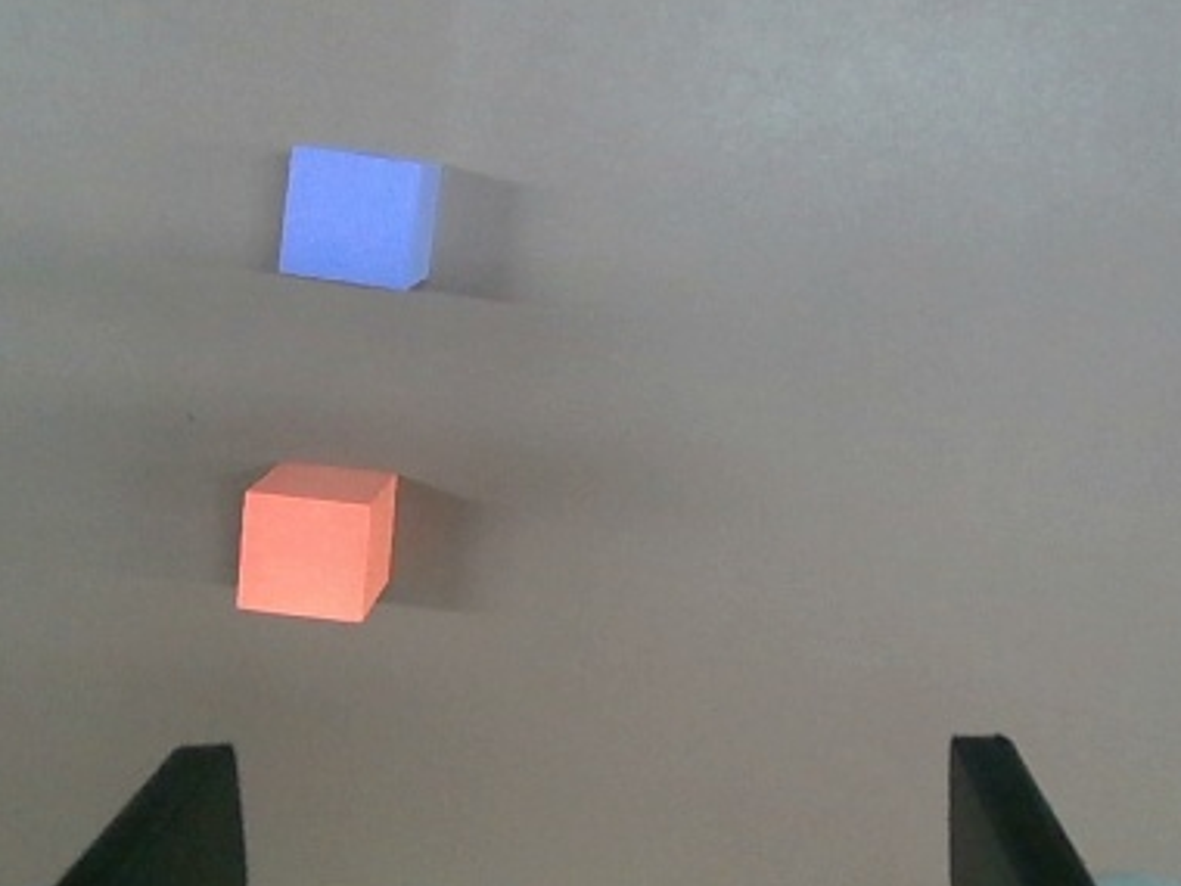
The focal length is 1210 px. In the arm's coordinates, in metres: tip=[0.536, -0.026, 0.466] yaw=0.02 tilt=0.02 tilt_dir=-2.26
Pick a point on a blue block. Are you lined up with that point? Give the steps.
Blue block: at (362, 209)
Going straight down, the gripper lands at: (656, 320)
Gap right in the picture ≈ -0.134 m
Gap up in the picture ≈ 0.062 m
Picture right, in the arm's axes = (cos(yaw), sin(yaw)) = (cos(0.02), sin(0.02)) = (1.000, 0.020)
Picture up, in the arm's axes = (-sin(yaw), cos(yaw)) = (-0.020, 1.000)
Move = gap right * picture right + gap up * picture up = -0.134 * (1.000, 0.020) + 0.062 * (-0.020, 1.000) = (-0.135, 0.059) m
New position = tip + move = (0.536, -0.026) + (-0.135, 0.059) = (0.401, 0.033) m
Distance to move = sqrt((-0.135)^2 + 0.059^2) = 0.147 m
Lined up (within 0.02 m)? 0.147 >= 0.02, so no
